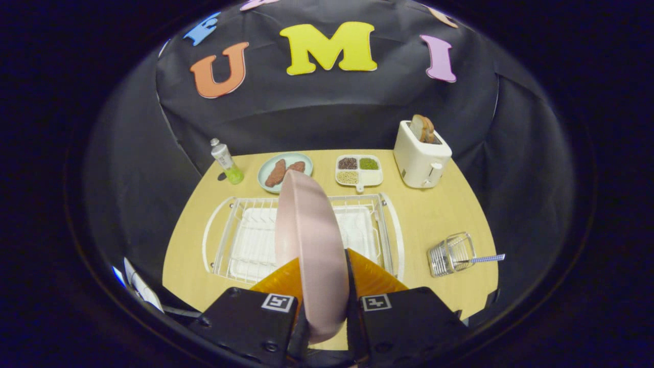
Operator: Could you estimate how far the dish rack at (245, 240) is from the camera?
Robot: Around 39.4 cm.
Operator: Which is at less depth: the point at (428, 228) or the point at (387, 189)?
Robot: Should be the point at (428, 228).
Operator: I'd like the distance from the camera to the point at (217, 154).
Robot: Maybe 43.7 cm.
